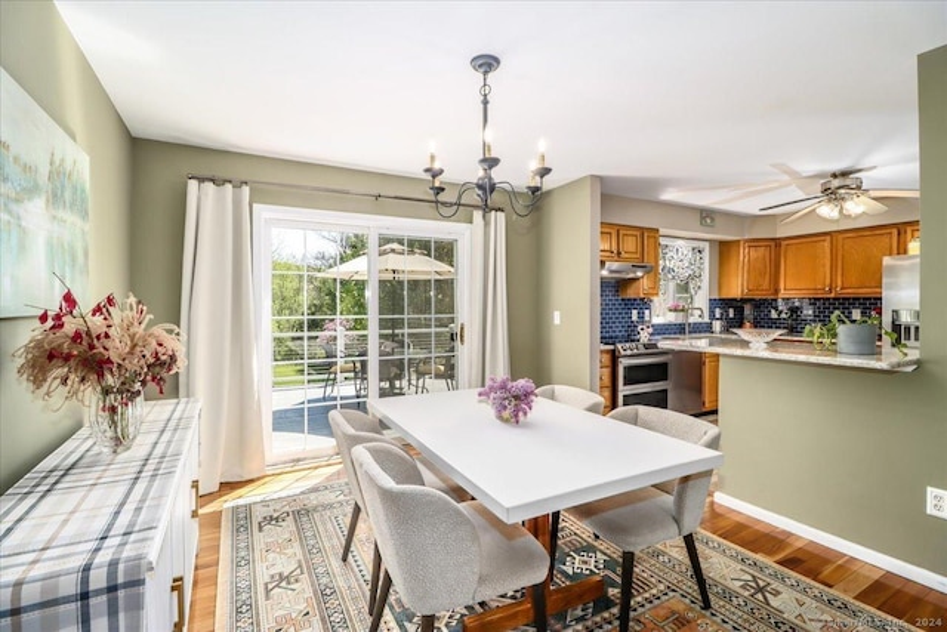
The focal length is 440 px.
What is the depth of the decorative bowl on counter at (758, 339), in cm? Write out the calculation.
Endpoints: (731, 330), (786, 332)
Actual size ≈ 36.2 cm
Size in pixels = √((786 − 731)² + (332 − 330)²) = 55 px
Depth = focal length × actual size ÷ size in pixels = 440 × 36.2 ÷ 55 = 289.6 cm
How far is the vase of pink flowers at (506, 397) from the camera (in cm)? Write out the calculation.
Endpoints: (477, 396), (536, 396)
Actual size ≈ 27.5 cm
Size in pixels = 536 − 477 = 59 px
Depth = focal length × actual size ÷ size in pixels = 440 × 27.5 ÷ 59 = 205.1 cm
